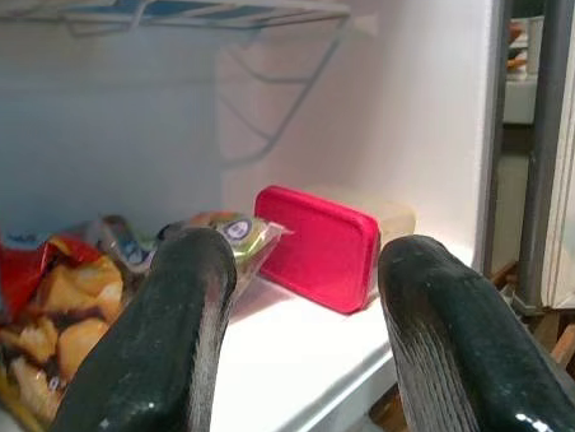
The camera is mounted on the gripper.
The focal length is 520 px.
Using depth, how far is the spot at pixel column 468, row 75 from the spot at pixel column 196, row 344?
approximately 33.8 cm
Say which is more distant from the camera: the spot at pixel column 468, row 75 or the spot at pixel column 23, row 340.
the spot at pixel column 468, row 75
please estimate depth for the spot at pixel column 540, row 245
approximately 35.6 cm
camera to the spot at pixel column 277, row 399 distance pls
approximately 24.6 cm
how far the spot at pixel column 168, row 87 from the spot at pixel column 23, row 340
approximately 23.6 cm
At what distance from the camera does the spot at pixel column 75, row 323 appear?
approximately 22.9 cm
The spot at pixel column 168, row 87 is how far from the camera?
approximately 39.9 cm
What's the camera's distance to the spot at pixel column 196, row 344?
approximately 6.5 cm
